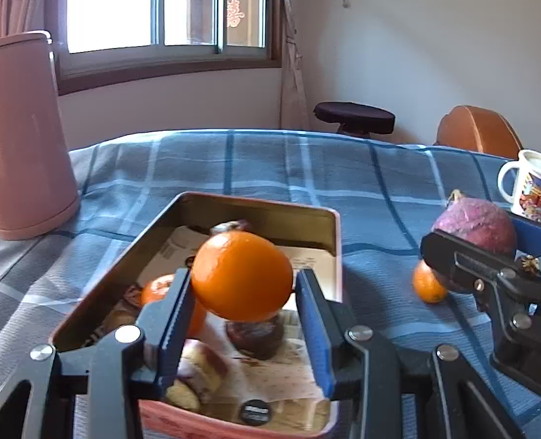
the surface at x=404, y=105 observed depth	7 ft
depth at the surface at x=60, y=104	3 ft
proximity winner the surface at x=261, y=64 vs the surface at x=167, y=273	The surface at x=167, y=273
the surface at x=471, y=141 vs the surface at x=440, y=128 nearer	The surface at x=471, y=141
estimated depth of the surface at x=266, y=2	6 ft
